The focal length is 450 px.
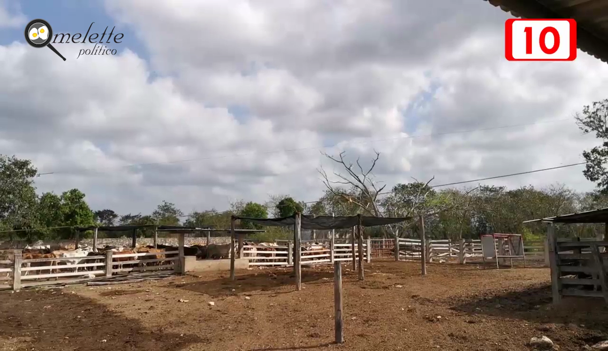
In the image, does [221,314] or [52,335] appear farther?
[221,314]

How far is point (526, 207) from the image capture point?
3591 centimetres

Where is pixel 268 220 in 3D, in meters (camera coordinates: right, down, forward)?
(-1.17, 1.47, 14.84)

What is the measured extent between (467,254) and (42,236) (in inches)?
1044

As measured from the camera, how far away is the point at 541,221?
35.6ft

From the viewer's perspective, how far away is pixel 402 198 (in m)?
35.8

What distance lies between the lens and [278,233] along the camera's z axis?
122 ft

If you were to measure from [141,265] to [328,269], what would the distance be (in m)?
7.31

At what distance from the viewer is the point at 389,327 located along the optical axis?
775 cm

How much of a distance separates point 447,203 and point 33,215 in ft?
95.0

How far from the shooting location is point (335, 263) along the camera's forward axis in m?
7.38

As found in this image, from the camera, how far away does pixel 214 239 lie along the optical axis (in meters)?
41.9

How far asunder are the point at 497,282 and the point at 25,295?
520 inches

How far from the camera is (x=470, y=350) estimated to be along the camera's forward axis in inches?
251

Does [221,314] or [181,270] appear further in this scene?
[181,270]

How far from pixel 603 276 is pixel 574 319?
1378mm

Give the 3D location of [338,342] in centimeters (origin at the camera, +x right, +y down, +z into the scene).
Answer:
(52, 249, 680)

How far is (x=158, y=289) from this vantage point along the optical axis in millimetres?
13102

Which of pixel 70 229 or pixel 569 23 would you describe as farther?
pixel 70 229

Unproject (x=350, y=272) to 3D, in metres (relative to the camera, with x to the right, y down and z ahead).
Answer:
(1.71, 3.55, 16.62)

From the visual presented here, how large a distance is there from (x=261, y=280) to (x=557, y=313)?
8909mm

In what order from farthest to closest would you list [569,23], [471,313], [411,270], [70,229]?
[70,229]
[411,270]
[471,313]
[569,23]

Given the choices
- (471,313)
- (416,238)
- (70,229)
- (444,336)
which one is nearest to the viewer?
(444,336)
